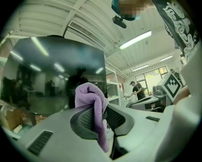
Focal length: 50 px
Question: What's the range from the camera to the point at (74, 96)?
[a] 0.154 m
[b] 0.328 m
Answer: b

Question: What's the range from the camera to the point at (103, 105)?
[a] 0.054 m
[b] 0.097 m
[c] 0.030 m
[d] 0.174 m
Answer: b

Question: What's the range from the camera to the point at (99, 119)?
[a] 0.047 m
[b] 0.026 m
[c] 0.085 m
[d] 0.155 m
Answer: c

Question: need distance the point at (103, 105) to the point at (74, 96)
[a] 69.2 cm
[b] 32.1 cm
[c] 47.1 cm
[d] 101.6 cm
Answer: b

